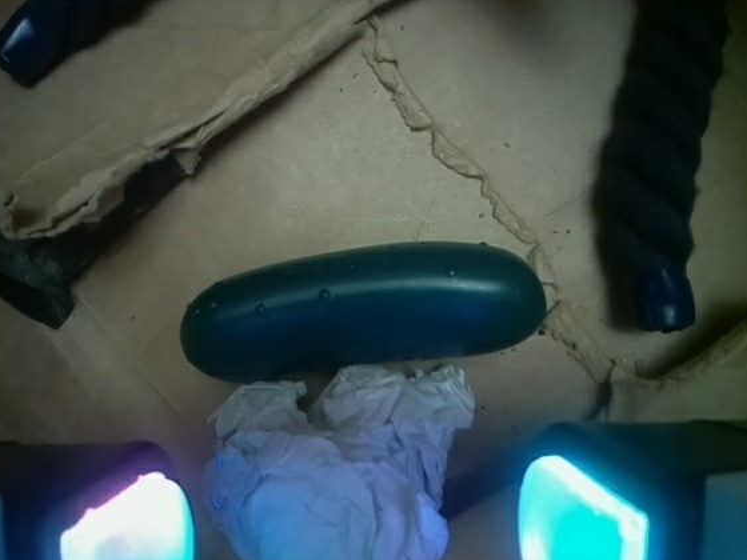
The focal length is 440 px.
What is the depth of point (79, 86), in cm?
10.0
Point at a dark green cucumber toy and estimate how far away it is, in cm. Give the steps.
Position in the image: (379, 304)
Edge pixels: (182, 330), (541, 286)
Span in pixels = sqrt((541 - 182)^2 + (330 - 286)^2) = 362 px
Physical span: about 7.4 cm
Depth = focal length * physical span / span in pixels = 440 * 7.4 / 362 = 9.0 cm
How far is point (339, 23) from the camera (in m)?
0.10
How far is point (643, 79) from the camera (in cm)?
8.6
